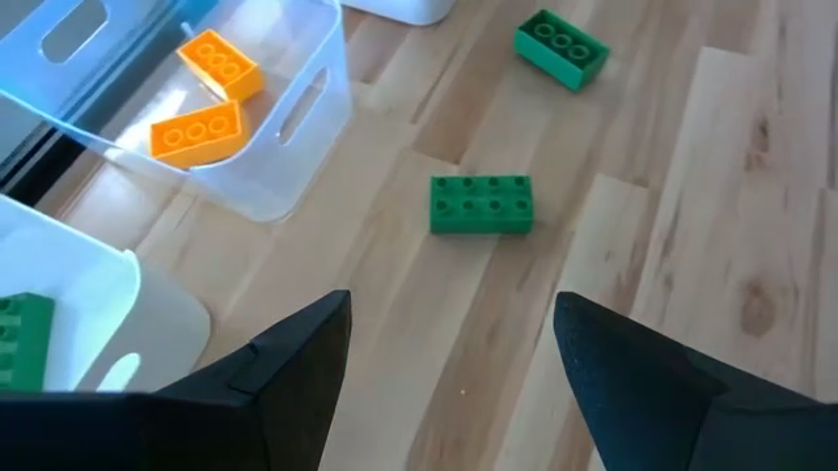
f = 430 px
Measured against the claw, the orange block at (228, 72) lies left.
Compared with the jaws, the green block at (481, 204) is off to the right.
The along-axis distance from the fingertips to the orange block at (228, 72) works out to 25 cm.
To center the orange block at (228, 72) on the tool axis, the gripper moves 16 cm to the left and 7 cm up.
